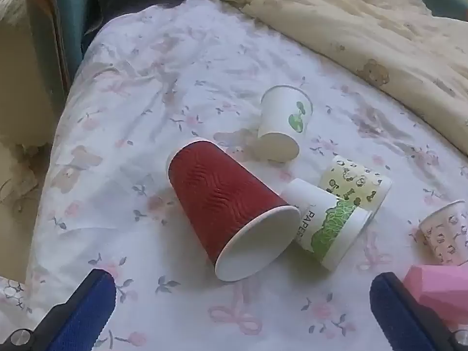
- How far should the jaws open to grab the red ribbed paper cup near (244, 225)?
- About 2.7 in
